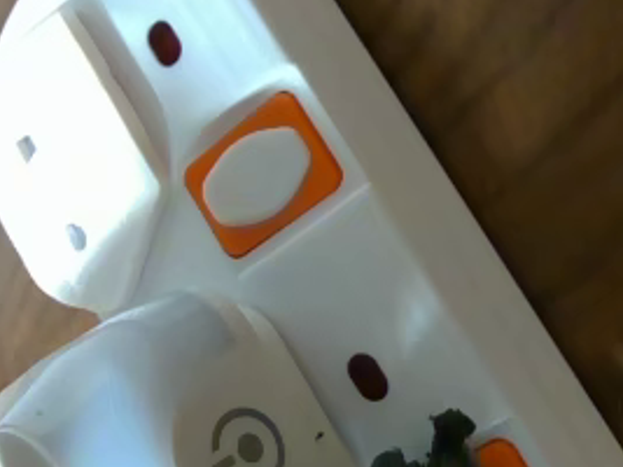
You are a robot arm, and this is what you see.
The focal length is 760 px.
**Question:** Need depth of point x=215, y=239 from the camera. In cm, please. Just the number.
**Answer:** 11.2

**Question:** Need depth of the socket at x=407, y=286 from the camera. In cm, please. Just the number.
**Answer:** 9.8

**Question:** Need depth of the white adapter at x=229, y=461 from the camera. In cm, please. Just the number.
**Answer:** 8.5

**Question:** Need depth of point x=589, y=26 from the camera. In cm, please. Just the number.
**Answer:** 9.1

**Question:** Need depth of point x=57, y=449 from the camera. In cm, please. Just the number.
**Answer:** 8.8

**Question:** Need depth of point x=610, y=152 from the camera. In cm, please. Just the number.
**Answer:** 9.4

